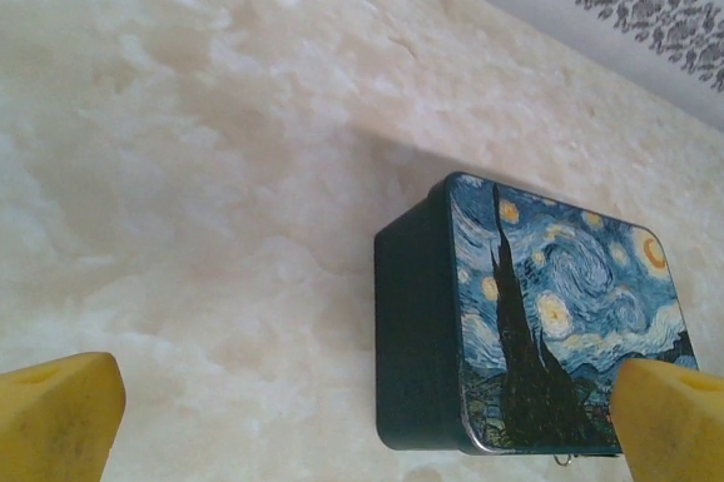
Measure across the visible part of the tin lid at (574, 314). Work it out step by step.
Actual span: about 12.9 cm
Edge pixels: (567, 205), (583, 453)
Span in the image = sqrt((583 - 567)^2 + (453 - 205)^2) = 249 px
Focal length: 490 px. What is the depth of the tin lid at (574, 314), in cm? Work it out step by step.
Distance = focal length * actual span / span in the image = 490 * 12.9 / 249 = 25.4 cm
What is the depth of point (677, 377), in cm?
8.1
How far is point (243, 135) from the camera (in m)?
0.28
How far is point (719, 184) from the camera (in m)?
0.58
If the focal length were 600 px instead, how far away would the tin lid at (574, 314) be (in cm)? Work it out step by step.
Distance = focal length * actual span / span in the image = 600 * 12.9 / 249 = 31.1 cm
